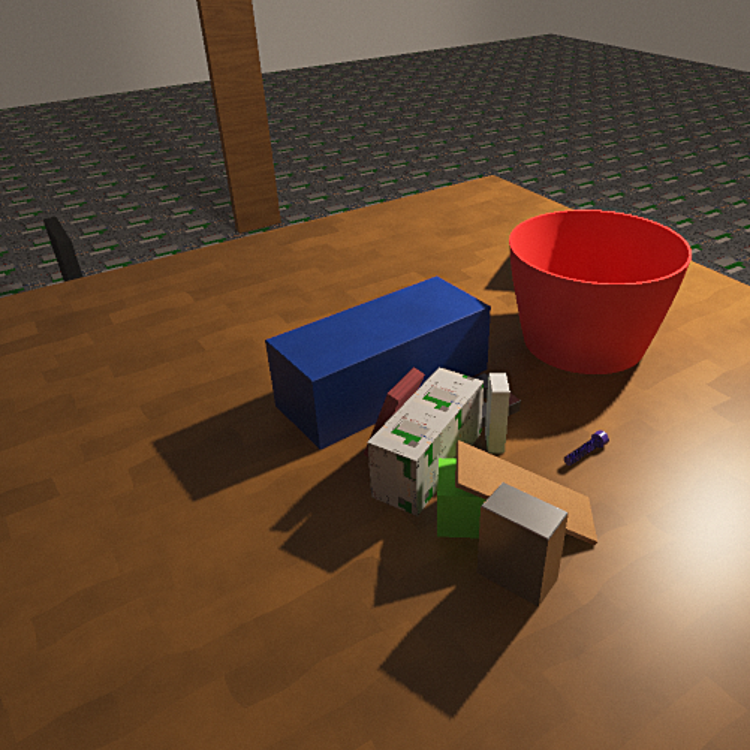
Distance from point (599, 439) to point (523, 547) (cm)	20
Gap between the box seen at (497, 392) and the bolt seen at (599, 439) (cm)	6
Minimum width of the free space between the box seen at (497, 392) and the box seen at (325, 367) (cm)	8
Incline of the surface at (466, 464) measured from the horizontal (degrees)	26
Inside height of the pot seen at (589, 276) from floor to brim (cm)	12
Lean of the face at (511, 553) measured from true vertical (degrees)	0
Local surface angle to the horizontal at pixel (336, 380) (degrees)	89
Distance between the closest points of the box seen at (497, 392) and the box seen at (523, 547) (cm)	12
